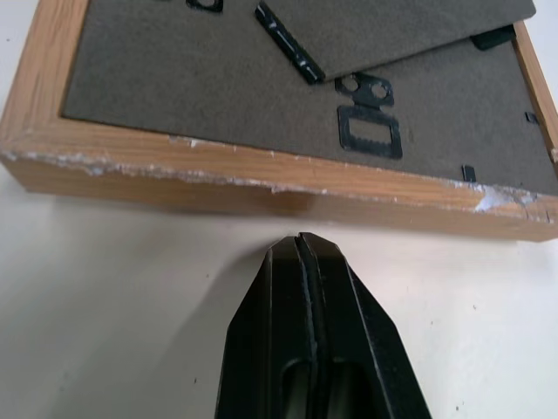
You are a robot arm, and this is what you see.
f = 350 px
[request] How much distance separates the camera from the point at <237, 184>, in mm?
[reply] 78 mm.
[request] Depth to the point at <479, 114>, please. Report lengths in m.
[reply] 0.129 m.
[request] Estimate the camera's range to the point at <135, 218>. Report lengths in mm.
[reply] 97 mm.
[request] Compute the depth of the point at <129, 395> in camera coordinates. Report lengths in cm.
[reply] 8.4 cm.
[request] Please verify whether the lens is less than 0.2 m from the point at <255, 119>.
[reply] Yes.
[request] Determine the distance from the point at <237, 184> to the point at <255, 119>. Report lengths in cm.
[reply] 1.9 cm.
